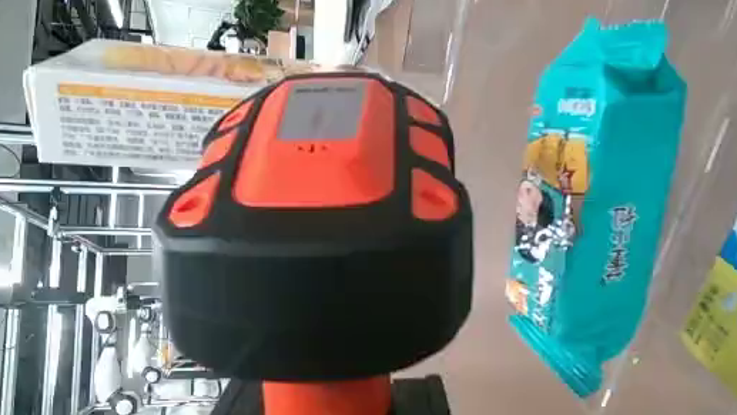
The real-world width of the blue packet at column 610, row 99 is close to 5.0 centimetres.
